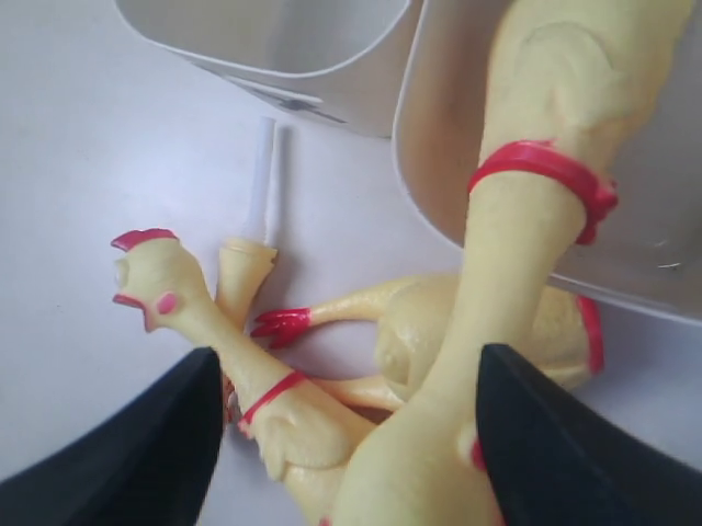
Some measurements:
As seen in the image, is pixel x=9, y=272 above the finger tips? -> Yes.
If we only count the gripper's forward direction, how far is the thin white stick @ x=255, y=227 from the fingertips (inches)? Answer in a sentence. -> To be level with the thin white stick @ x=255, y=227, the gripper must still advance 11.3 in.
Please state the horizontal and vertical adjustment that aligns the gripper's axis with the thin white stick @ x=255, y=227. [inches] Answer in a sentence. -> The sideways and vertical offset from the gripper's axis to the thin white stick @ x=255, y=227 is 2.7 in to the left and 2.4 in down.
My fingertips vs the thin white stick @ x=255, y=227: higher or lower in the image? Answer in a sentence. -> In the image, the fingertips appear lower than the thin white stick @ x=255, y=227.
